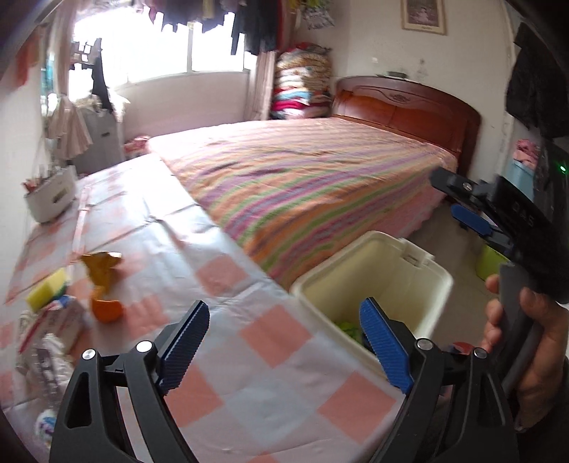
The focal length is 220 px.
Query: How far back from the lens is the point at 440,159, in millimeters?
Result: 1138 millimeters
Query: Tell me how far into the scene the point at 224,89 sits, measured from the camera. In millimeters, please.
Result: 2248 millimeters
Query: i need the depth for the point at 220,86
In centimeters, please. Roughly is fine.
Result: 219 centimeters
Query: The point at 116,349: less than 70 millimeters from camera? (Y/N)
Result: N
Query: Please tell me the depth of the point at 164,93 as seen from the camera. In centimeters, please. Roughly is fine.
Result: 181 centimeters
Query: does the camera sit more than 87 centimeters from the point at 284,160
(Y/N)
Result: N
